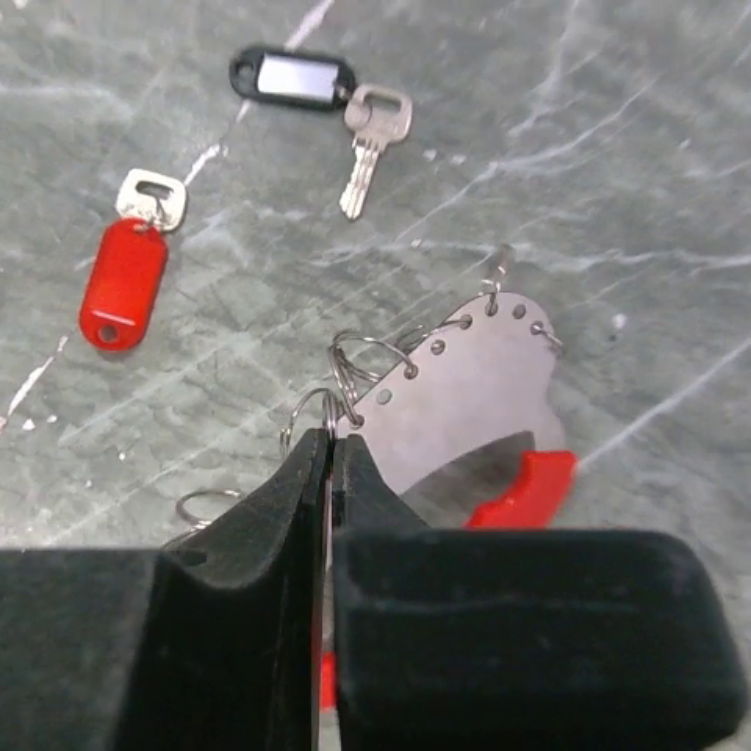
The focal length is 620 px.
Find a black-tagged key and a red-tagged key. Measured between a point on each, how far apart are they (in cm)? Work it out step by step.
Black-tagged key: pixel (265, 74), depth ≈ 23.4 cm
Red-tagged key: pixel (116, 312), depth ≈ 21.5 cm
Offset in the image plane ≈ 10.5 cm
Depth offset = 23.4 - 21.5 = 1.9 cm
Distance = sqrt(offset in the image plane^2 + depth offset^2) = sqrt(10.5^2 + 1.9^2) = 10.7 cm
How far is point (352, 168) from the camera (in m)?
0.231
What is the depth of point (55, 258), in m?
0.225
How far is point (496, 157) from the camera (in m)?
0.232
